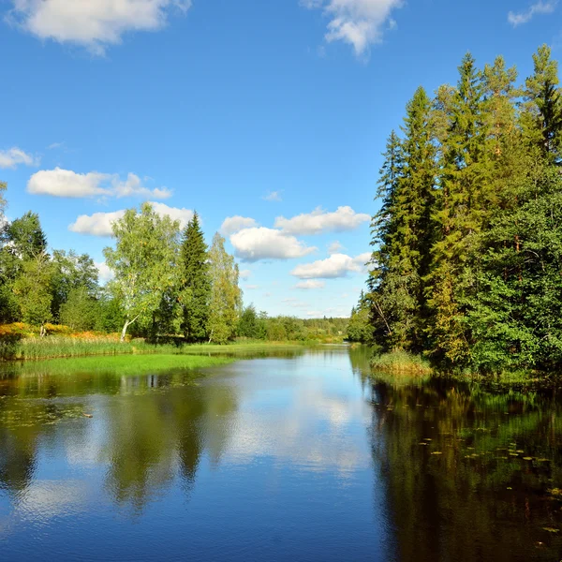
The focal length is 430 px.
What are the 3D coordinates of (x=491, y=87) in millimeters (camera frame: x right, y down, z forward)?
(18247, -16784, 37625)

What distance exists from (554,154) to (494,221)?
824 cm

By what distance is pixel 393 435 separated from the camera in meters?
14.4

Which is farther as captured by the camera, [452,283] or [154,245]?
[154,245]

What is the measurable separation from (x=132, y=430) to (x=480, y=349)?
60.1 feet

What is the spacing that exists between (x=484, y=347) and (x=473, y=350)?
1535 mm

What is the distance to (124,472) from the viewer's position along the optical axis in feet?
34.4

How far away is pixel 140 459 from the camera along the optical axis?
1147 cm

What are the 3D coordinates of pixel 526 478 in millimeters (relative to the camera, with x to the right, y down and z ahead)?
(5657, 4537, 9977)

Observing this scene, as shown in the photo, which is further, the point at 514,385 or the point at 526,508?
the point at 514,385

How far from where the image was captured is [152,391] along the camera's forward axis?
909 inches

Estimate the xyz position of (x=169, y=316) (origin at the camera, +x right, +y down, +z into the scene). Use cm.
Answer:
(-1510, 474, 5850)

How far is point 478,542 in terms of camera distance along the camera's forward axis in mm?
7000

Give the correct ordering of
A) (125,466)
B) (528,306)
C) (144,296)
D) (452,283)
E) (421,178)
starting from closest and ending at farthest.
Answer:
(125,466), (528,306), (452,283), (421,178), (144,296)

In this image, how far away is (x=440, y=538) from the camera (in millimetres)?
7160

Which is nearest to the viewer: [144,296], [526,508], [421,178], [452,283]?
[526,508]

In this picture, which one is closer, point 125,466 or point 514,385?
point 125,466

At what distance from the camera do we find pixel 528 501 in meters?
8.69

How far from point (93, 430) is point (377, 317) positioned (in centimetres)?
2927

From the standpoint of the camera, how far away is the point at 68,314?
62.9 metres

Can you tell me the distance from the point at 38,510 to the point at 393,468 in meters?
7.89

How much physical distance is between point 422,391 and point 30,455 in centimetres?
1904

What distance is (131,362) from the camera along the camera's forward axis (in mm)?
36812
